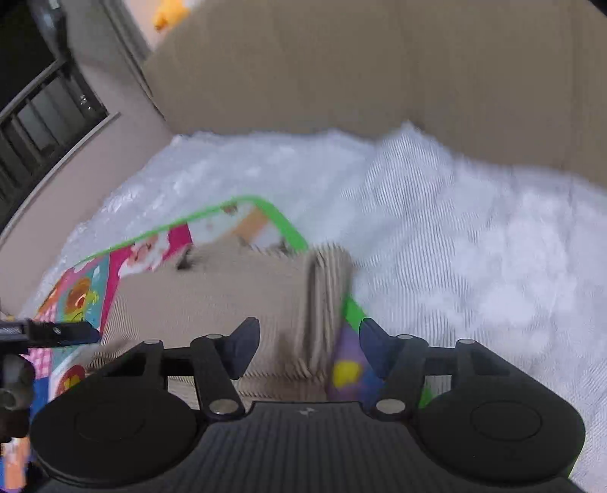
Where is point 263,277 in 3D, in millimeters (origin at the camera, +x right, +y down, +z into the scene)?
(-35, 16, 221)

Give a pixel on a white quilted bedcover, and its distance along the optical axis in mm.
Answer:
(455, 247), 217 mm

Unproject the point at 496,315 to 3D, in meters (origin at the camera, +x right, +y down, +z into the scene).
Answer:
(0.138, 0.043, 0.172)

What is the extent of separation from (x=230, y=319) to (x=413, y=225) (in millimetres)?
175

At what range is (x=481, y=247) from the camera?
8.24 inches

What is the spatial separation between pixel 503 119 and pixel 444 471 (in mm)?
311

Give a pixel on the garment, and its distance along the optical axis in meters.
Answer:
(227, 288), 0.226 meters

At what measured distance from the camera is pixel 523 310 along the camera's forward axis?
16.4 cm

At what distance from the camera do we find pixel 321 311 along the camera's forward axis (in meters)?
0.19

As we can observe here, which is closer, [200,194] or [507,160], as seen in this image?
[507,160]

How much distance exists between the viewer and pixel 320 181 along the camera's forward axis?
1.150 feet

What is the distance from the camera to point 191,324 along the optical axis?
0.700 ft

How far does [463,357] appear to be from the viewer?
0.08 m

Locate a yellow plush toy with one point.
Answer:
[170, 14]

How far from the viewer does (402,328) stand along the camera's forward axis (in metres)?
0.20

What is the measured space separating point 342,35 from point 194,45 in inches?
15.13

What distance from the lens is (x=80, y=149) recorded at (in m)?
1.20

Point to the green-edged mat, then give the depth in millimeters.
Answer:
[95, 276], 440 millimeters

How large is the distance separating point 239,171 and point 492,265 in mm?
407

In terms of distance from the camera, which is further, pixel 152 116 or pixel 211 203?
pixel 152 116

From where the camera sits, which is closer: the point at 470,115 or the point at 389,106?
the point at 470,115
